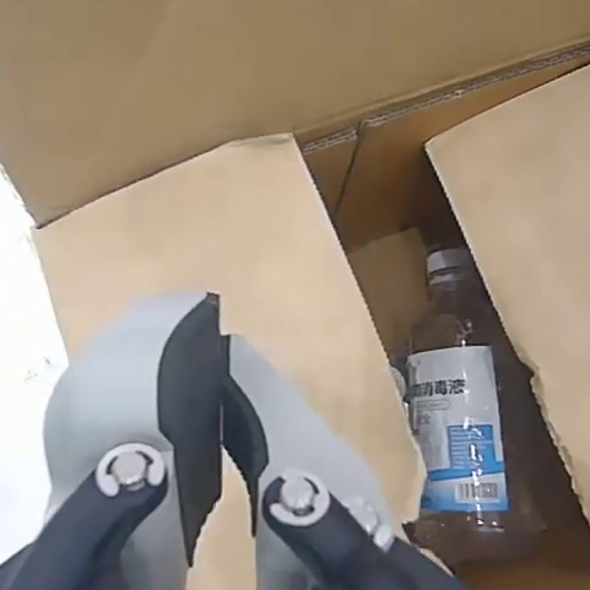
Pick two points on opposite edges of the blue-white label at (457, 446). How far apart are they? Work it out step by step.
True size ≈ 8.9 cm
Edges: (447, 349), (465, 511)
Apparent size = sqrt((465 - 447)^2 + (511 - 349)^2) = 163 px
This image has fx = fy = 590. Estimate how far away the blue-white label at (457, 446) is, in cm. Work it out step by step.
Distance = focal length * true size / apparent size = 590 * 8.9 / 163 = 32.2 cm
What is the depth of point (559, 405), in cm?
25.8
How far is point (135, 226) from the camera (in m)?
0.26
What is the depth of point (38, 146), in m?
0.23
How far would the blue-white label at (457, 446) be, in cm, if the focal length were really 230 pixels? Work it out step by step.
Distance = focal length * true size / apparent size = 230 * 8.9 / 163 = 12.6 cm
